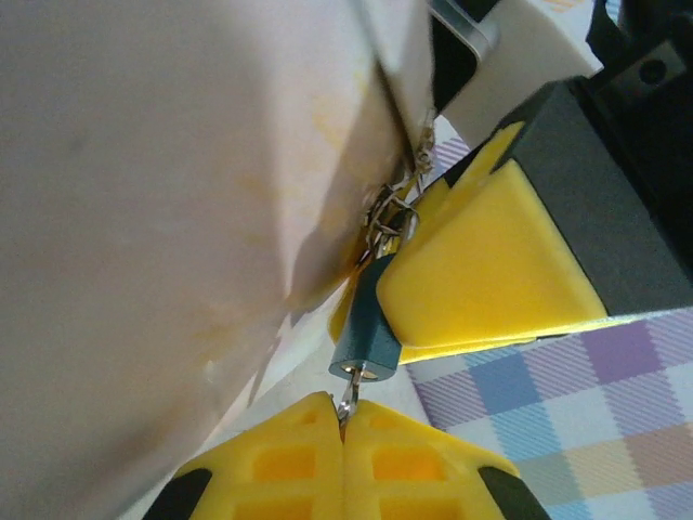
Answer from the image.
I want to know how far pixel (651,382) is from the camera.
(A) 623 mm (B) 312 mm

A

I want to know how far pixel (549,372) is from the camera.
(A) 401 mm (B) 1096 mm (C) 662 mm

C

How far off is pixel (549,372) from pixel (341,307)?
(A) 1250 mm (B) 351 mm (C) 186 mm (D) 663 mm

D

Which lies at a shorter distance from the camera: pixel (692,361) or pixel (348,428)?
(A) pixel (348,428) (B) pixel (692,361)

A

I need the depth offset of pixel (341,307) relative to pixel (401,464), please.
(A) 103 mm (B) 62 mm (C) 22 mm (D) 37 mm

D

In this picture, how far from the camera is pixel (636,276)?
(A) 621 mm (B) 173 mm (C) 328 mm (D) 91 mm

D

